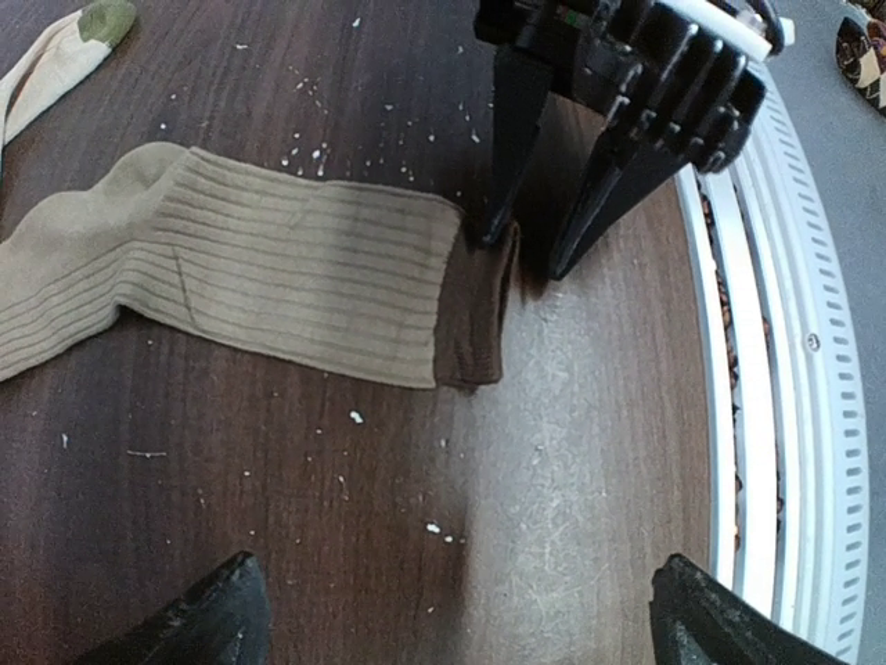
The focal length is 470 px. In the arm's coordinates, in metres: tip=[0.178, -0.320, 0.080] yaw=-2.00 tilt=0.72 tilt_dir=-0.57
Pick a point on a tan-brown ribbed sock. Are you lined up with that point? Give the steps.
Tan-brown ribbed sock: pixel (346, 277)
Going straight down, the gripper lands at: (434, 544)
Offset right in the picture ≈ -0.037 m
Offset up in the picture ≈ 0.102 m
Picture right, in the arm's axes = (cos(yaw), sin(yaw)) = (cos(-2.00), sin(-2.00)) = (-0.416, -0.909)
Picture up, in the arm's axes = (-sin(yaw), cos(yaw)) = (0.909, -0.416)
Move = offset right × picture right + offset up × picture up = -0.037 × (-0.416, -0.909) + 0.102 × (0.909, -0.416) = (0.108, -0.009) m
New position = tip + move = (0.178, -0.320) + (0.108, -0.009) = (0.286, -0.329) m
Distance to move = √(0.108² + (-0.009)²) = 0.108 m
Lined up (within 0.02 m)? 0.108 ≥ 0.02, so no
